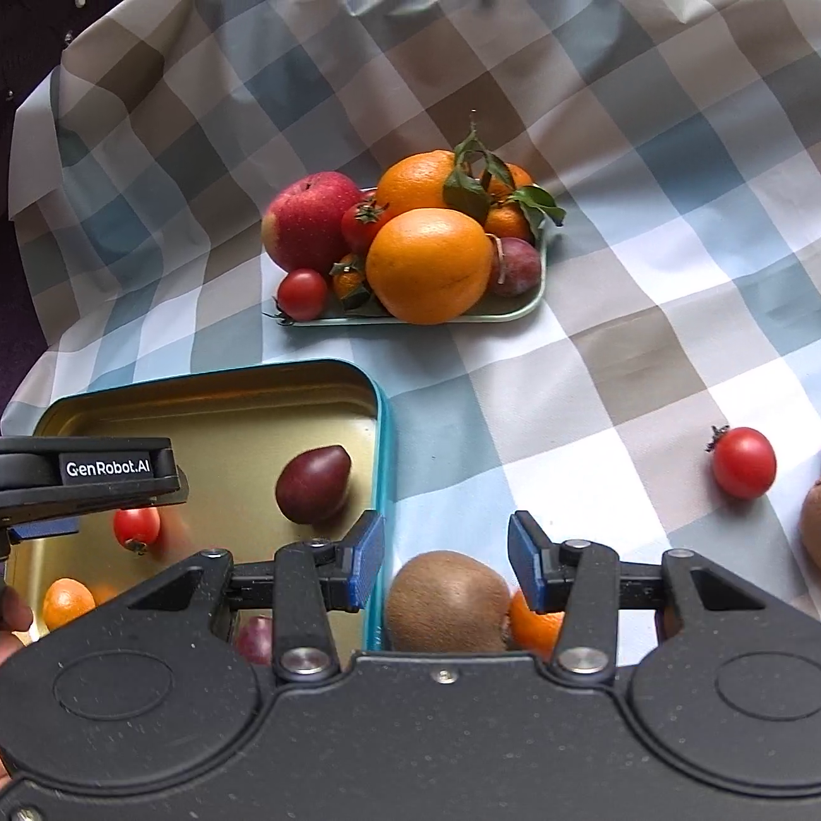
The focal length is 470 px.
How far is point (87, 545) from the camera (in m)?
0.241
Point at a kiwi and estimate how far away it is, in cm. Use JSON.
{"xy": [446, 602], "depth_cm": 16.2}
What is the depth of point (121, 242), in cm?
37.3
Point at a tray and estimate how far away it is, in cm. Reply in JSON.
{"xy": [232, 425], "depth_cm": 26.2}
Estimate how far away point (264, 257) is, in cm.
34.5
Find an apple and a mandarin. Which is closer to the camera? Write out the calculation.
Apple: at (302, 235), depth ≈ 25.9 cm
Mandarin: at (429, 257), depth ≈ 22.1 cm
Compare the depths: 22.1 < 25.9
Answer: mandarin
